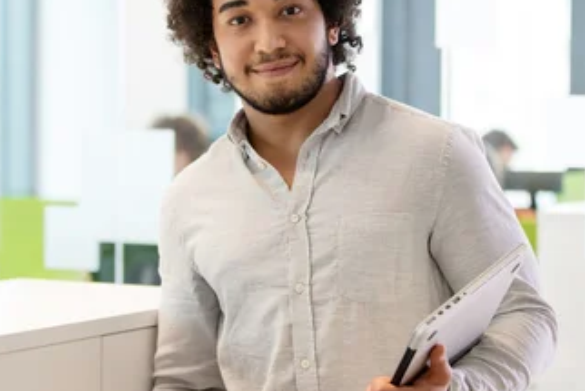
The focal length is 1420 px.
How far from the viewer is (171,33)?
6.84 feet

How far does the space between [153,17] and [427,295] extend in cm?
290

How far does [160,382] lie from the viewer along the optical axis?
1.82 meters

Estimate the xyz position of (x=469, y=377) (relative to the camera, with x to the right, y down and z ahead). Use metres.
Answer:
(0.20, 0.20, 1.60)

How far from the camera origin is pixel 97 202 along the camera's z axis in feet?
14.8

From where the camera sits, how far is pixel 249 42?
178 cm

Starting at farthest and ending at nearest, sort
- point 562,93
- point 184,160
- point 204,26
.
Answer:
point 184,160 → point 562,93 → point 204,26

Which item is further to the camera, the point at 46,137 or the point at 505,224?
the point at 46,137

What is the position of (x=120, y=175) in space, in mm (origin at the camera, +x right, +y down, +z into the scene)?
(-541, -63, 4484)

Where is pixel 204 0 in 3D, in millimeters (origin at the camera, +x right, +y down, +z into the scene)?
(-122, -270, 1968)

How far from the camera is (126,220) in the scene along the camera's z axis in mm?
4485

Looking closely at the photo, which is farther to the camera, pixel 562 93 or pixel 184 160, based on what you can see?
pixel 184 160

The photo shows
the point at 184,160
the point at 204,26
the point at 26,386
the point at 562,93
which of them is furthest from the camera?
the point at 184,160

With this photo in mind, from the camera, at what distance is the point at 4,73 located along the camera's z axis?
4.72 m

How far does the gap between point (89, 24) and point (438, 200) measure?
9.90 feet

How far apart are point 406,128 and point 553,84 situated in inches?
82.0

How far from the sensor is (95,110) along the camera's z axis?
456 cm

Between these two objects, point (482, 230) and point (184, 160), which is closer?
point (482, 230)

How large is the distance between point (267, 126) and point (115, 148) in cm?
273

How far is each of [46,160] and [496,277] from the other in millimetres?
3343

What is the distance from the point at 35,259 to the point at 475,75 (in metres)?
1.64

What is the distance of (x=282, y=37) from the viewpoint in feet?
5.83

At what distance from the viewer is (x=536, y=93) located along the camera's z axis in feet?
12.3
